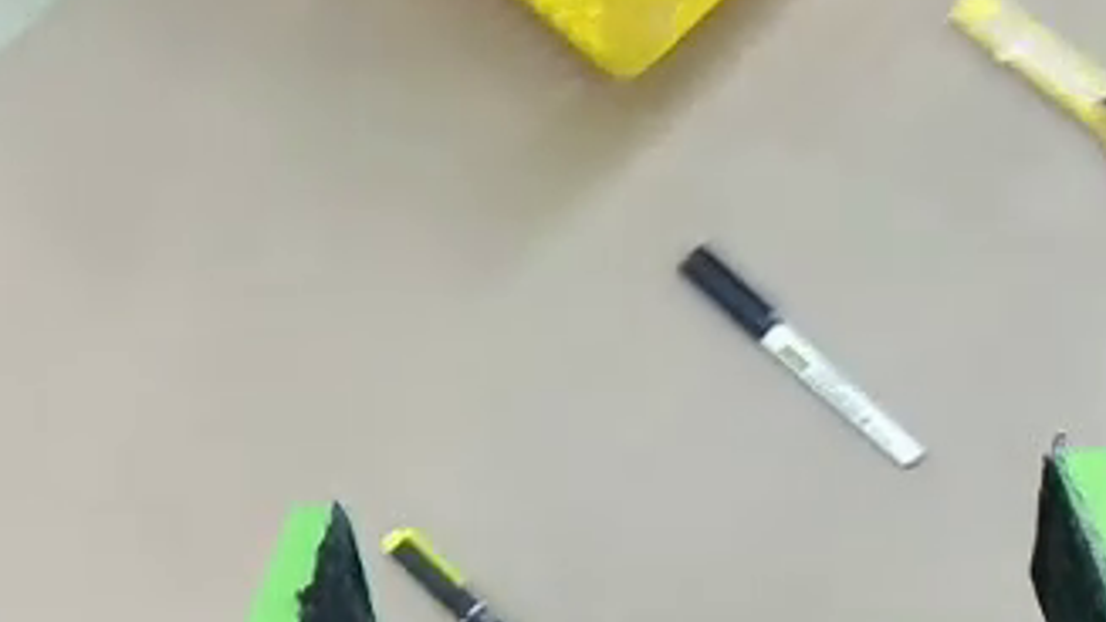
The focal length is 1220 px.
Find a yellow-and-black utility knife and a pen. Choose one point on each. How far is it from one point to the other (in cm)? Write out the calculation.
Yellow-and-black utility knife: pixel (1016, 38), depth ≈ 58.5 cm
Pen: pixel (725, 289), depth ≈ 53.4 cm
Difference in the image plane ≈ 18.9 cm
Depth difference = 58.5 - 53.4 = 5.1 cm
Straight-line distance = √(difference in the image plane² + depth difference²) = √(18.9² + 5.1²) = 19.6 cm
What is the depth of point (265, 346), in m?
0.523
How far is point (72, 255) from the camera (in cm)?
53.1
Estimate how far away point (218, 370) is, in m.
0.518
